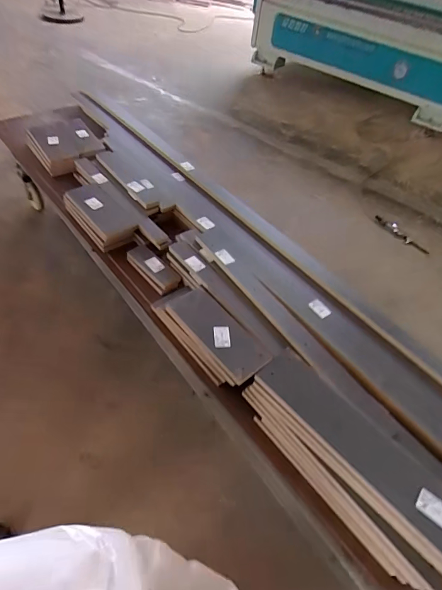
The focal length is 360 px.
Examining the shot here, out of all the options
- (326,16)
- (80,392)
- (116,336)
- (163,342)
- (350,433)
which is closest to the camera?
(350,433)

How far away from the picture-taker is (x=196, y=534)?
1002 mm

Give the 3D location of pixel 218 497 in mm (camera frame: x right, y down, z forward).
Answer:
(-6, 582, 1045)

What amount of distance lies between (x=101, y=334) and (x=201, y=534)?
76.8 centimetres

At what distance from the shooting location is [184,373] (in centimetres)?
107.4

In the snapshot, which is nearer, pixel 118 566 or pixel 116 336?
pixel 118 566

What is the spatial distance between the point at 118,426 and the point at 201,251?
619 millimetres

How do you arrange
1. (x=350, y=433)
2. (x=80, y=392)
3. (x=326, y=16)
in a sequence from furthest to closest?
(x=326, y=16) → (x=80, y=392) → (x=350, y=433)

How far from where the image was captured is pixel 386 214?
1.98m

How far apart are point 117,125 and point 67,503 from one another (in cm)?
175.2

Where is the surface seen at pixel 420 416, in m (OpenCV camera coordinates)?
(0.485, 0.294, 0.882)

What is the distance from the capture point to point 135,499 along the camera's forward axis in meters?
1.05

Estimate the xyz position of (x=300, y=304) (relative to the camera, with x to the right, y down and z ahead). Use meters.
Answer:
(0.230, 0.028, 1.051)

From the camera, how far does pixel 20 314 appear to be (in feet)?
4.87

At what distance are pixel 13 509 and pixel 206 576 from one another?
588 millimetres

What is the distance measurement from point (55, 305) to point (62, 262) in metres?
0.23

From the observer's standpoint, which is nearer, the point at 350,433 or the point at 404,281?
the point at 350,433

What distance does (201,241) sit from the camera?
1.20m

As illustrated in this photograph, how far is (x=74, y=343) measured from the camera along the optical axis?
140.1cm

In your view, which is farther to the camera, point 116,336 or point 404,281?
point 404,281

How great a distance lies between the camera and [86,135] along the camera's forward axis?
1765 millimetres

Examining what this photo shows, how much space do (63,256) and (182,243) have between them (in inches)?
28.11

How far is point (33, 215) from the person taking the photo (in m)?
1.89
